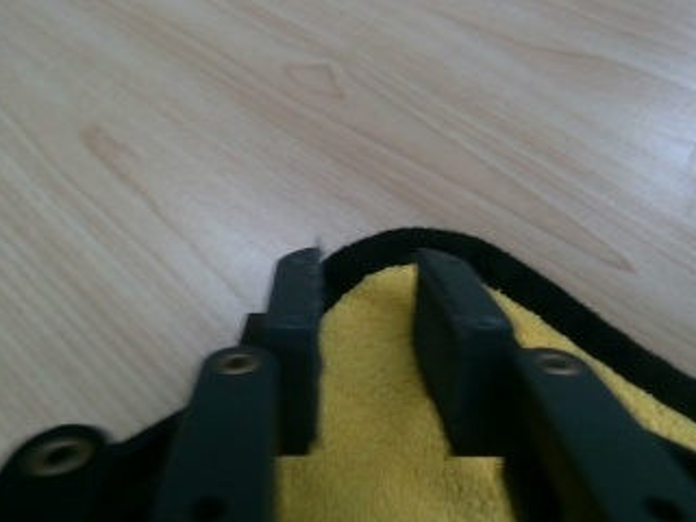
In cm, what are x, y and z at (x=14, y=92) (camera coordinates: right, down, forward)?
(-10.4, -5.3, 14.3)

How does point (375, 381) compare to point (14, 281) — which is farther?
point (14, 281)

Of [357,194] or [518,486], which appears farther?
[357,194]

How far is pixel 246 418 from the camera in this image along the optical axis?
58 millimetres

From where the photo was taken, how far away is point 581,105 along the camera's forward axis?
5.77 inches

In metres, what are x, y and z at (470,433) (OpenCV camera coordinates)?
(0.020, 0.028, 0.077)

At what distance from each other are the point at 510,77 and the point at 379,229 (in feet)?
0.231

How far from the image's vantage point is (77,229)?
0.406 feet

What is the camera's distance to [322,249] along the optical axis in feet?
0.376

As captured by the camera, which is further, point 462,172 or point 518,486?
point 462,172

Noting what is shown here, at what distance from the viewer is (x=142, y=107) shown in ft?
0.464

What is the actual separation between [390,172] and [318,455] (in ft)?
0.261

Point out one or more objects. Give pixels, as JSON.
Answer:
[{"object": "black rounded corner edging", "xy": [436, 240]}]

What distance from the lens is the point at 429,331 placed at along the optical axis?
8.5cm

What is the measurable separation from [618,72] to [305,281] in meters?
0.131

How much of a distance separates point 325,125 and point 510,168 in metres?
0.055

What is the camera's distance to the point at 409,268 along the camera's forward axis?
10.1 centimetres

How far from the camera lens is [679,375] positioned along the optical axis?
4.02 inches
